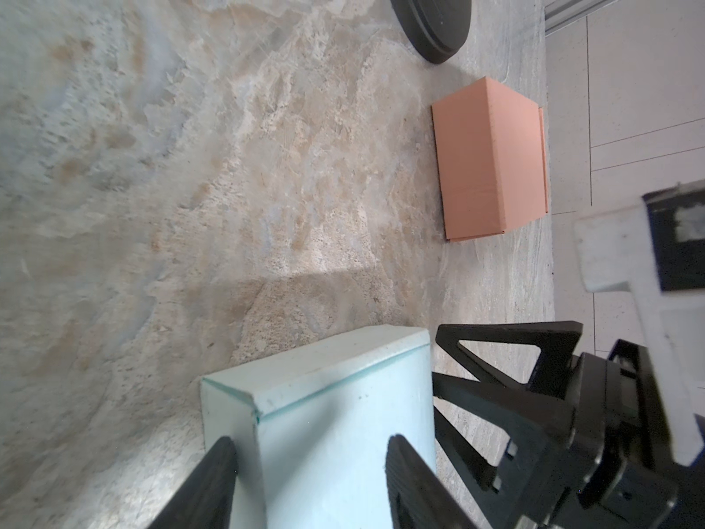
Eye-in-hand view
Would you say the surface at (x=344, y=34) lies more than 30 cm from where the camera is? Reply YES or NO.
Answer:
NO
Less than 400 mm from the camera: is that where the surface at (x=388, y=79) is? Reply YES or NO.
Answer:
YES
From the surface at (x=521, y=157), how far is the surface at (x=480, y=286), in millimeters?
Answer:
116 mm
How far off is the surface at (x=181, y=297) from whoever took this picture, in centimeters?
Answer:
10.3 cm
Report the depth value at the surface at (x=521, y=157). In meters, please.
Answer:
0.280 m
